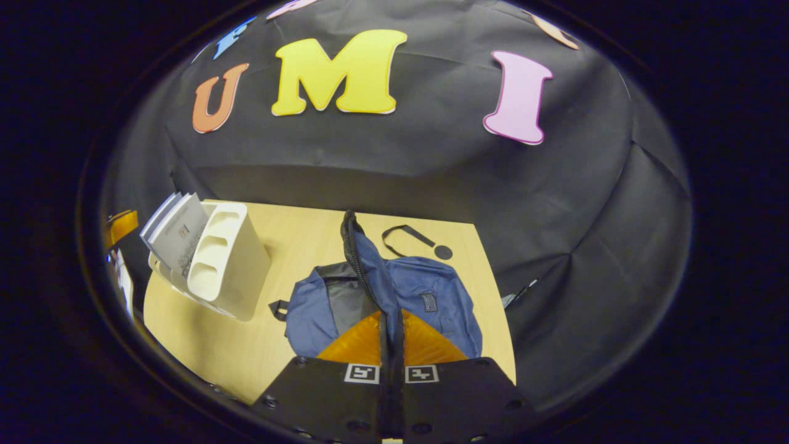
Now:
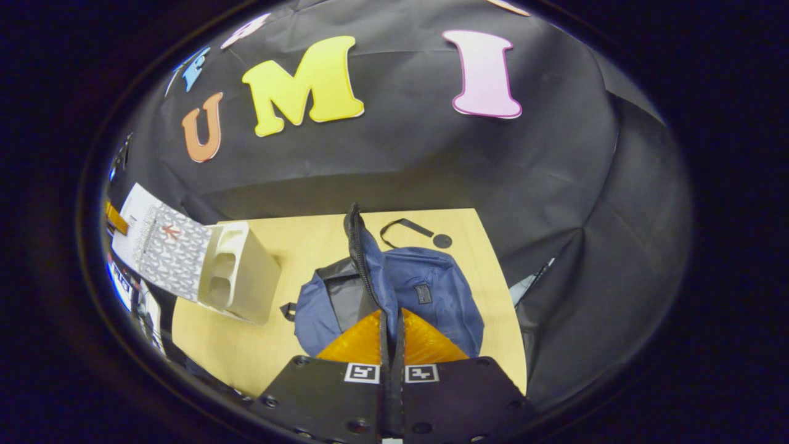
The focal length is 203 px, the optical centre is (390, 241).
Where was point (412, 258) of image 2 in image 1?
[418, 267]
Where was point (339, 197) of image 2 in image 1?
[344, 193]
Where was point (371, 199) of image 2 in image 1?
[376, 200]
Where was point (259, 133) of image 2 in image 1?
[275, 111]
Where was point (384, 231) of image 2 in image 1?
[386, 235]
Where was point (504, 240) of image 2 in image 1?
[498, 258]
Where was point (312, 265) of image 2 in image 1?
[309, 261]
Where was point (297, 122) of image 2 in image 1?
[320, 107]
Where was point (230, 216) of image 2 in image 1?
[219, 195]
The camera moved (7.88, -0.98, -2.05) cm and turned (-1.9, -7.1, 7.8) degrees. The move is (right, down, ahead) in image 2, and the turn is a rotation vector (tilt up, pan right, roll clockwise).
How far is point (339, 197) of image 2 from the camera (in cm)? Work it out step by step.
Match in image 1: (344, 193)
Lens distortion: too large to triangulate
Depth by eye ≈ 67.0 cm
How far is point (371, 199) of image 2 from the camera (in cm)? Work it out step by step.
Match in image 1: (376, 200)
Lens distortion: small
Without the rotation = (376, 200) rotated by (1.9, 7.1, -7.8) degrees = (395, 194)
Shift in x = 395 − 371 = 24 px
Pixels from centre = 395 − 390 = 5 px
Depth = (focal length × move right − pixels from centre × move ahead) ÷ shift = (203 × 7.88 − 5 × (-2.05)) ÷ 24 = (1599.64 − (-10.25)) ÷ 24 = 1609.89 ÷ 24 = 67.1 cm
